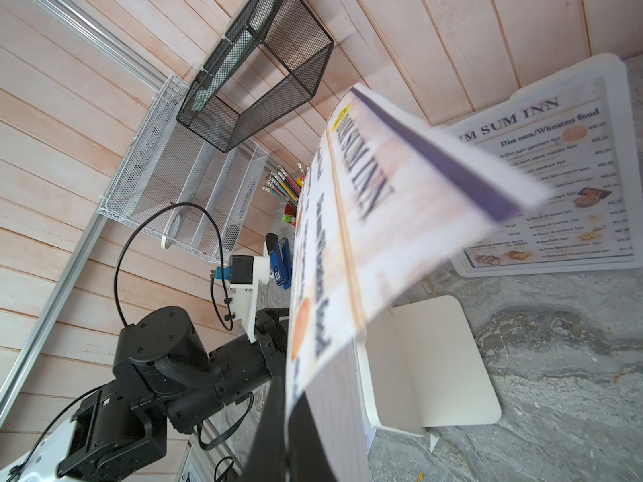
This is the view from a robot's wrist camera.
[INFO] real distance the point at (37,364) to the point at (95,103): 56.7 cm
[INFO] the point at (13,121)–the point at (551,310) distance: 97.2 cm
[INFO] larger camera distance the point at (228,113) or the point at (551,310): the point at (228,113)
[INFO] the point at (328,342) depth estimate: 7.0 cm
